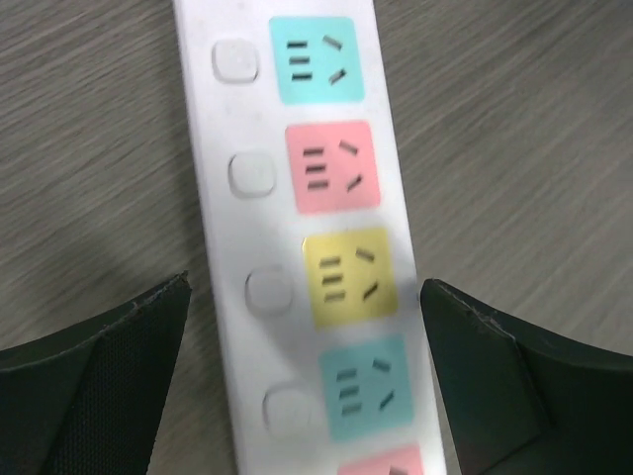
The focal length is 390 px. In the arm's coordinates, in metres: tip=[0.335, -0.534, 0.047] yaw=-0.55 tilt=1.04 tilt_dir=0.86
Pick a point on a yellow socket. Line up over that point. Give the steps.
Yellow socket: pixel (348, 278)
Spot straight below the gripper: (308, 287)
Gap right in the picture ≈ 0.012 m
Gap up in the picture ≈ 0.003 m
Picture right, in the arm's axes = (cos(yaw), sin(yaw)) = (cos(-0.55), sin(-0.55)) = (0.853, -0.523)
Picture up, in the arm's axes = (-sin(yaw), cos(yaw)) = (0.523, 0.853)
Move = gap right × picture right + gap up × picture up = 0.012 × (0.853, -0.523) + 0.003 × (0.523, 0.853) = (0.012, -0.004) m
New position = tip + move = (0.335, -0.534) + (0.012, -0.004) = (0.347, -0.538) m
Distance to move = √(0.012² + (-0.004)²) = 0.013 m
Lined up to begin with (within 0.02 m)? 0.013 < 0.02, so yes
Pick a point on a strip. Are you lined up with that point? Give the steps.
Strip: pixel (213, 148)
Spot straight below the gripper: (308, 287)
Gap right in the picture ≈ -0.038 m
Gap up in the picture ≈ 0.046 m
Picture right, in the arm's axes = (cos(yaw), sin(yaw)) = (cos(-0.55), sin(-0.55)) = (0.853, -0.523)
Picture up, in the arm's axes = (-sin(yaw), cos(yaw)) = (0.523, 0.853)
Move = gap right × picture right + gap up × picture up = -0.038 × (0.853, -0.523) + 0.046 × (0.523, 0.853) = (-0.008, 0.059) m
New position = tip + move = (0.335, -0.534) + (-0.008, 0.059) = (0.327, -0.475) m
Distance to move = √((-0.008)² + 0.059²) = 0.060 m
Lined up (within 0.02 m)? 0.060 ≥ 0.02, so no
